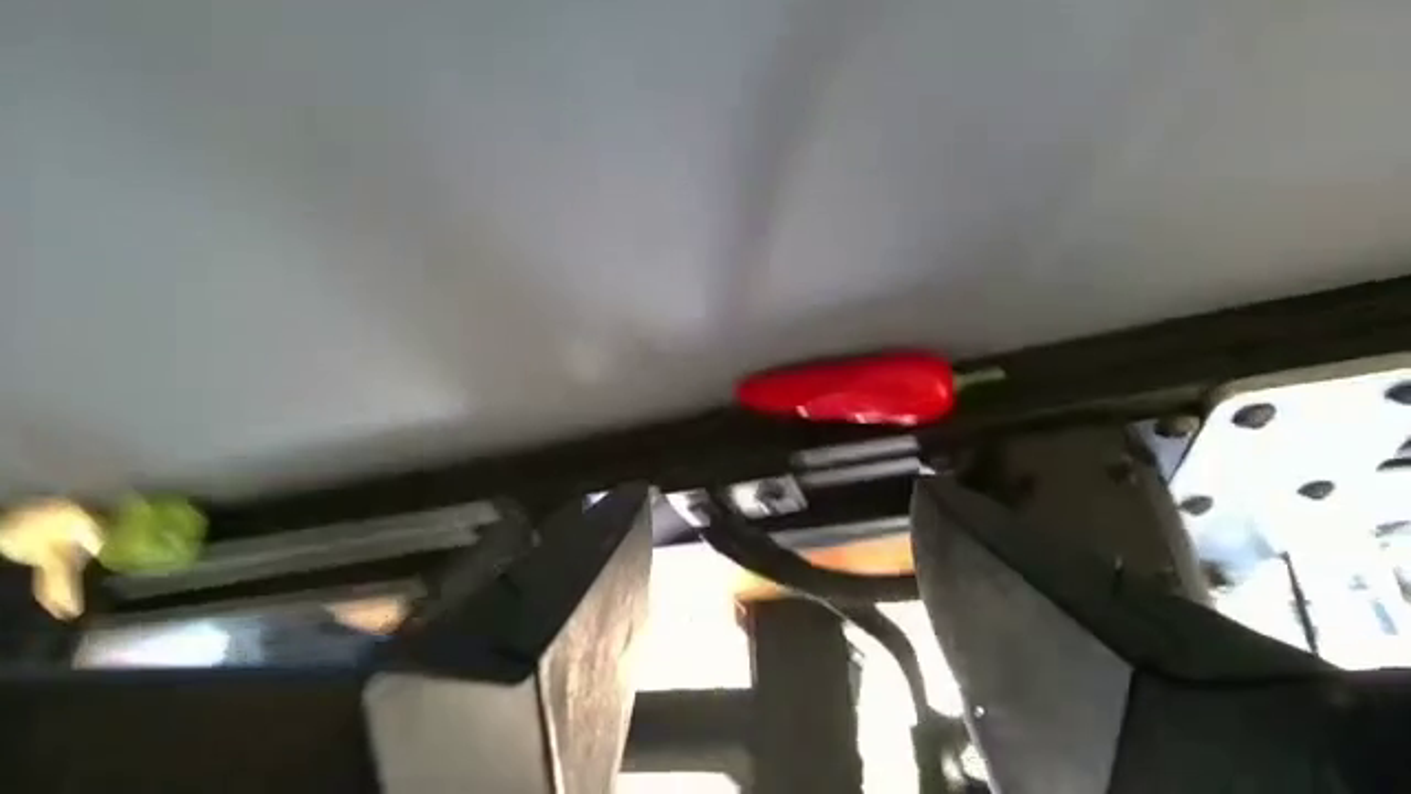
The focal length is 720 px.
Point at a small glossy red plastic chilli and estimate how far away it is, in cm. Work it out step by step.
Position in the image: (894, 387)
Edge pixels: (737, 388), (955, 388)
Apparent span = 955 - 737 = 218 px
True span ≈ 5.5 cm
Depth = focal length × true span / apparent span = 720 × 5.5 / 218 = 18.2 cm
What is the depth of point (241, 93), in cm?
12.3
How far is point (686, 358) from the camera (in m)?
0.186
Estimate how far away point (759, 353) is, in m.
0.184
